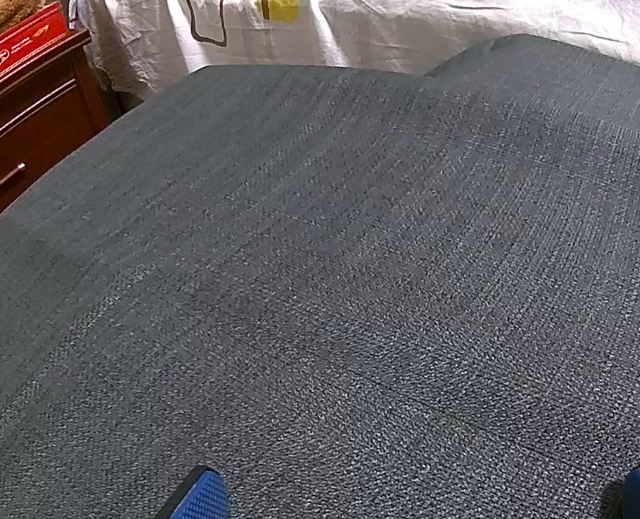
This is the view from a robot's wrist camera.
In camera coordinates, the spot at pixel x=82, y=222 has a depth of 0.21 m.
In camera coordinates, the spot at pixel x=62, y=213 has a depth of 0.22 m.
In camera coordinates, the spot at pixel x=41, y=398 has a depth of 0.14 m.
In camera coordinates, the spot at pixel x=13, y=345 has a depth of 0.16 m.
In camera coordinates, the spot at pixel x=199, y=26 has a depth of 0.69 m.
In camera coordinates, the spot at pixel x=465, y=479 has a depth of 0.10 m.
